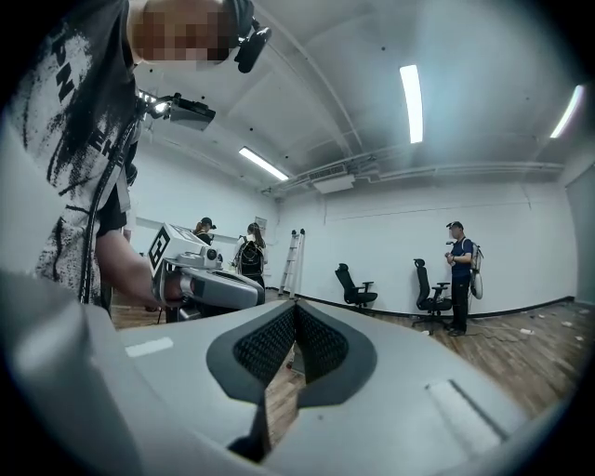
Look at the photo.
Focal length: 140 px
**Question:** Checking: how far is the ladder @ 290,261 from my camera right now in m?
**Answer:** around 3.90 m

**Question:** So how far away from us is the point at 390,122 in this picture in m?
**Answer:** around 1.87 m

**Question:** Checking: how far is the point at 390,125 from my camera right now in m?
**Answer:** around 1.94 m

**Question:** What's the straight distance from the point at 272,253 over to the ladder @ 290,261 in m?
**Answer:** around 0.94 m

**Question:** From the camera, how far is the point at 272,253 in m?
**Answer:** around 4.60 m

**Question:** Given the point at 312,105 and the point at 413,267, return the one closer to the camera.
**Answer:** the point at 312,105

